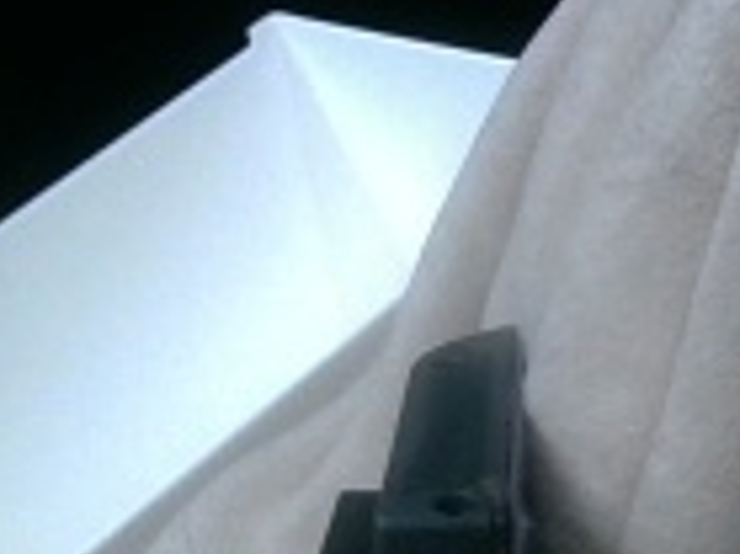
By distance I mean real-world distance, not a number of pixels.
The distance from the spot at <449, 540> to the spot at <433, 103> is three hundred forty-two millimetres.
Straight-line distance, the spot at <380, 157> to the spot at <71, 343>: one hundred forty millimetres.
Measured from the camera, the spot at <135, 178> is four hundred sixty-one millimetres away.
